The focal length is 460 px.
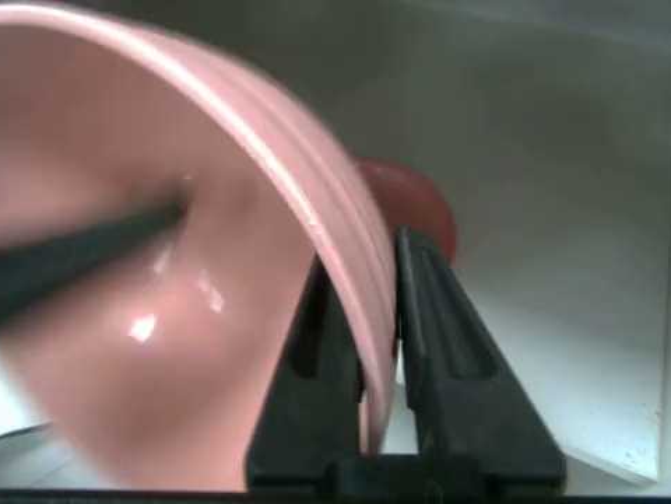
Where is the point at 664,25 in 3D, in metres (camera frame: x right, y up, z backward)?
(0.359, 0.246, -0.489)

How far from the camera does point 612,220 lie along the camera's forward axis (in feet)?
1.266

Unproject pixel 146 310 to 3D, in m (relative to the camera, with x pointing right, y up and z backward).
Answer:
(-0.076, -0.023, -0.184)

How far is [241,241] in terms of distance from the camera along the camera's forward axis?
0.175 meters

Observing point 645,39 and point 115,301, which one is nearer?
point 115,301

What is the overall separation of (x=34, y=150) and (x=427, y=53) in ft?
1.675

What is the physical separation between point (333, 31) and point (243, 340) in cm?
54.8

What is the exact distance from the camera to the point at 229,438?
0.163 meters

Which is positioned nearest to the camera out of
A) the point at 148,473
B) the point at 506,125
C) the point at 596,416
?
the point at 148,473

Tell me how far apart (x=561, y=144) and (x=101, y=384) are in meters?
0.445

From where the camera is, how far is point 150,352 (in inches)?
7.17

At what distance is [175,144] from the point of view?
16.7cm

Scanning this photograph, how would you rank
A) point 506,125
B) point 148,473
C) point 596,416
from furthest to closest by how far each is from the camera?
point 506,125, point 596,416, point 148,473

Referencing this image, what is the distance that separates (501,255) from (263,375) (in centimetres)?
25.8

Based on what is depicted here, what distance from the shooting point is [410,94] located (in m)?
0.514

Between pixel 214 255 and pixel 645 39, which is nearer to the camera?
pixel 214 255

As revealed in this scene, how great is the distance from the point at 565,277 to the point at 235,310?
27.6 centimetres

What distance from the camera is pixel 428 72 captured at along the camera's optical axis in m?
0.542

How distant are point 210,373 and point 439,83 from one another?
0.458m

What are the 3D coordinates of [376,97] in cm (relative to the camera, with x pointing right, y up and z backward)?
(4.6, 17.4, -51.4)

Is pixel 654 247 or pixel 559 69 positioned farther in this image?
pixel 559 69

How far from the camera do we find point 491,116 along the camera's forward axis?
1.587 feet

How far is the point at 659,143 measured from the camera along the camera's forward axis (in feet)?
1.460
